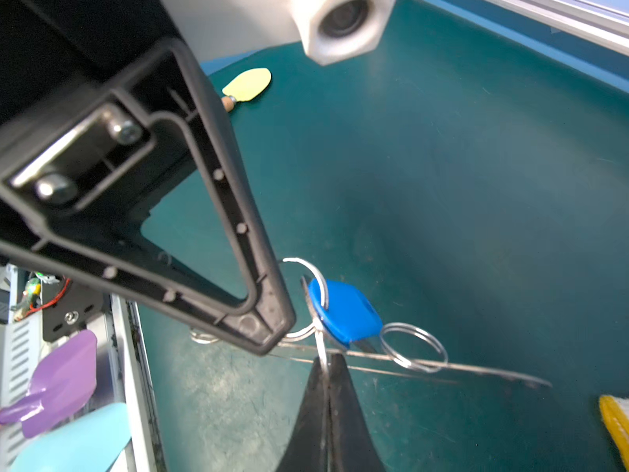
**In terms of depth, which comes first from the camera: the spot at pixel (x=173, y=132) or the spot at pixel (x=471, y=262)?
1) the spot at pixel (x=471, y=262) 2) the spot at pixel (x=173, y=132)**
2) the spot at pixel (x=173, y=132)

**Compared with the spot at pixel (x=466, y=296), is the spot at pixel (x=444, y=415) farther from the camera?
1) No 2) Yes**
1) No

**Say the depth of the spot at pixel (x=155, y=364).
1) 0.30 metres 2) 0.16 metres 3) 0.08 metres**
1) 0.30 metres

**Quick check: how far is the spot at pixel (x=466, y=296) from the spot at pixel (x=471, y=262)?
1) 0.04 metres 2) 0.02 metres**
1) 0.04 metres

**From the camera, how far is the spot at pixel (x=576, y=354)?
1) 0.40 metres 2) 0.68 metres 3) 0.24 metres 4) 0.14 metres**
3) 0.24 metres

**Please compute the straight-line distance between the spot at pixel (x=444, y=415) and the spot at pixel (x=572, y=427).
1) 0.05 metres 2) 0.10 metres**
2) 0.10 metres

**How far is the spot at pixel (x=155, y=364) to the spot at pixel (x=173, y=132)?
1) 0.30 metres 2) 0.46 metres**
1) 0.30 metres

